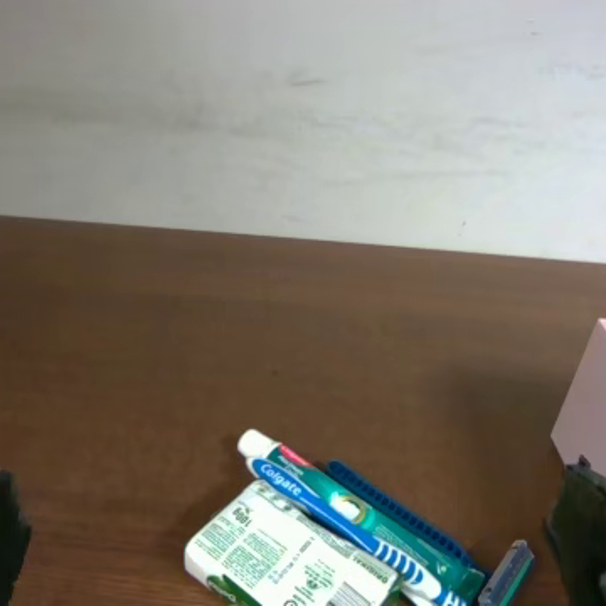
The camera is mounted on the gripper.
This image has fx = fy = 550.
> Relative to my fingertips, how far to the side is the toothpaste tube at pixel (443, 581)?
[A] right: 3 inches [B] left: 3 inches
A
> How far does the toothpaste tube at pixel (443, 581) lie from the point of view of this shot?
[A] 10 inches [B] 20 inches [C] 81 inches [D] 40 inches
A
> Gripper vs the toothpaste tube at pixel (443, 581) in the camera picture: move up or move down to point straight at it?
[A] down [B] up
A
